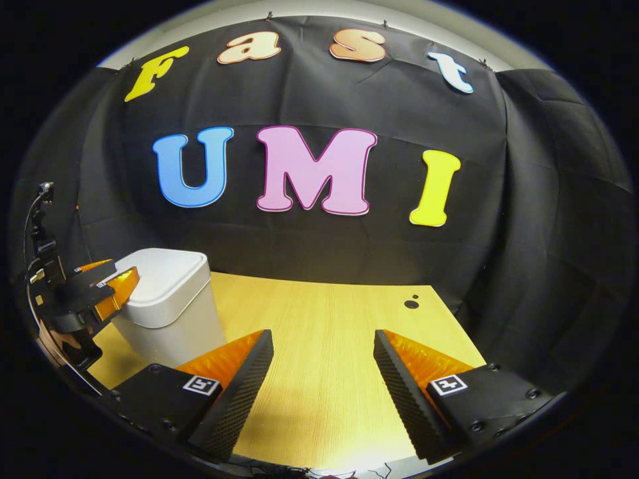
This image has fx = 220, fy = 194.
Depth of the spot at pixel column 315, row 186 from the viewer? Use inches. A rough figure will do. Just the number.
25
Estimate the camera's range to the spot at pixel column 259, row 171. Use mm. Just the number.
627
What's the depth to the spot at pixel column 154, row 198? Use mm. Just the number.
609
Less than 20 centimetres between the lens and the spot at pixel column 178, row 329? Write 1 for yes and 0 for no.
0
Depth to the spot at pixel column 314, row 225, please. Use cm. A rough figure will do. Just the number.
71
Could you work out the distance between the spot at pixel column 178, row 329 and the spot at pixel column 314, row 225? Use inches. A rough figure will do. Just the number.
21
